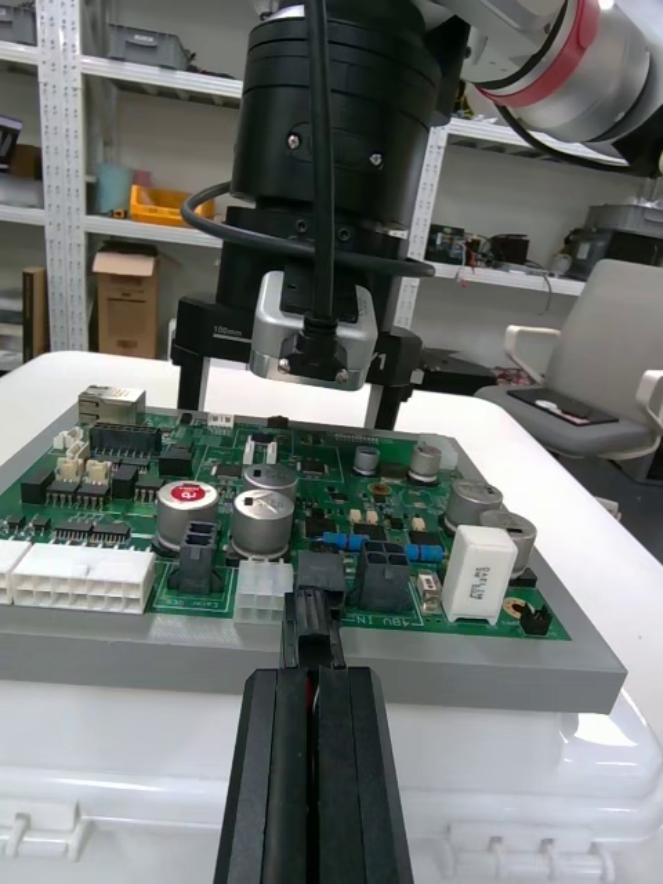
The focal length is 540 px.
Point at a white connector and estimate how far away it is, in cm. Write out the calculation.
Position in the image: (44, 575)
Endpoints: (79, 610), (83, 548)
Apparent size = √((83 − 79)² + (610 − 548)²) = 62 px
Real size ≈ 1.6 cm
Distance = focal length × real size ÷ apparent size = 540 × 1.6 ÷ 62 = 13.9 cm
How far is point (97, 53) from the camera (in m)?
2.045
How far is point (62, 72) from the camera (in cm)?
195.9
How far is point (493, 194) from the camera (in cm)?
263.3
